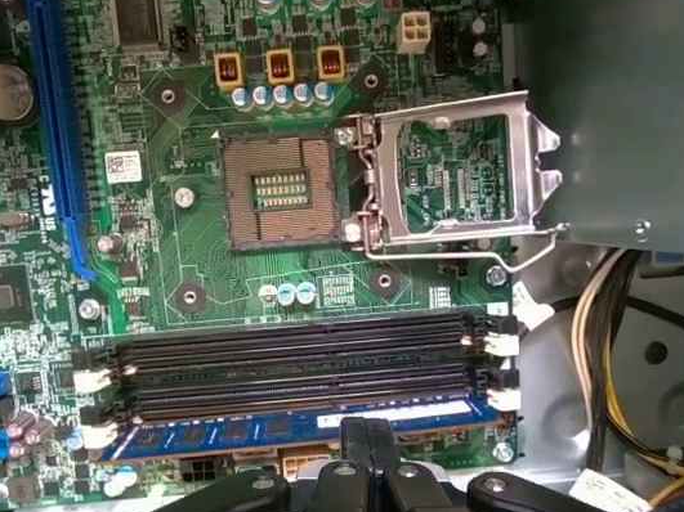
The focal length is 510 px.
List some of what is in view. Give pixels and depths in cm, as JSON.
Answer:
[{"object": "empty CPU socket", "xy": [282, 191], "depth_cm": 19.3}]

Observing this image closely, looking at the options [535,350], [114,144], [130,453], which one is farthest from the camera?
[535,350]

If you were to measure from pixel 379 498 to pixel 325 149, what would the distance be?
0.401ft

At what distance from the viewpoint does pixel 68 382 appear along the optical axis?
0.633 ft

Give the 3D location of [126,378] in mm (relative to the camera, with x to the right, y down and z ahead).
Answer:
(-82, 47, 189)

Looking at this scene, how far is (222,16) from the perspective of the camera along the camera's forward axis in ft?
0.615

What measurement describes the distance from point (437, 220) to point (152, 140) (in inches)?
4.38

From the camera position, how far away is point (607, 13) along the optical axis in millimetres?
142

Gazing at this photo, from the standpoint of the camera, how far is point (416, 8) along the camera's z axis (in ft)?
0.624

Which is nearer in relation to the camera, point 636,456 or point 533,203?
point 533,203

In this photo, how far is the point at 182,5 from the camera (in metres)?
0.186

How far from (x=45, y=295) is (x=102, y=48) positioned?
0.095m

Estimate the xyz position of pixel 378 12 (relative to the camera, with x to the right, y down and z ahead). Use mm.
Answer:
(13, -89, 190)

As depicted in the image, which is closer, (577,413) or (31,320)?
(31,320)

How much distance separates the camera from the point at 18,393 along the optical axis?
19.4 cm

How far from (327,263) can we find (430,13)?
0.100 meters

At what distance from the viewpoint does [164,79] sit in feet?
0.617

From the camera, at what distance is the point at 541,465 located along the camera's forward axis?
0.714 ft
